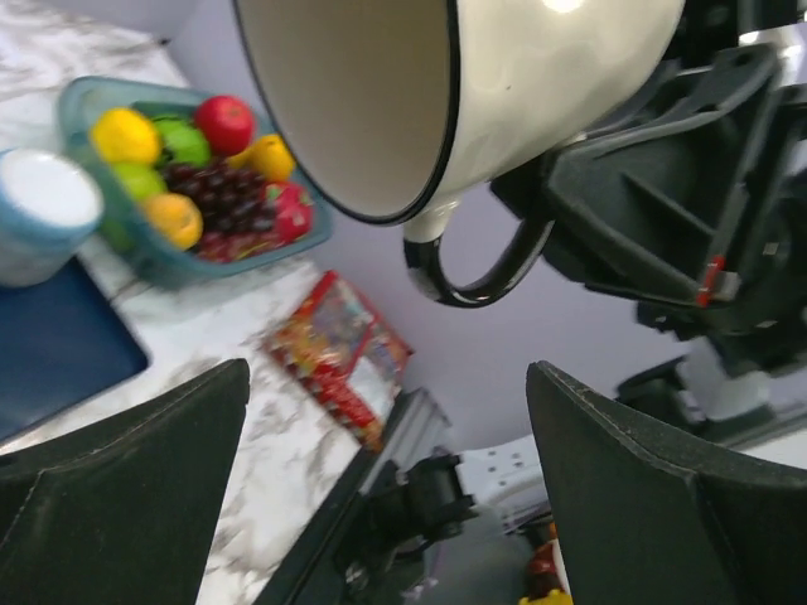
Operator: If I put my fingers on the right side of the cream mug, from the camera's view, are they between the cream mug and the small white bottle at (52, 202)?
Robot: No.
Operator: With the origin at the small white bottle at (52, 202) and x increasing to the left in the image, is the cream mug's x coordinate negative or positive?
Robot: Negative.
Operator: In a depth map from this camera where larger values mean farther, would the small white bottle at (52, 202) have a smaller value than the cream mug?
Robot: No.
Operator: Pushing the dark blue tray at (68, 347) leftward: does that bring it nearer the image centre?
Robot: No.
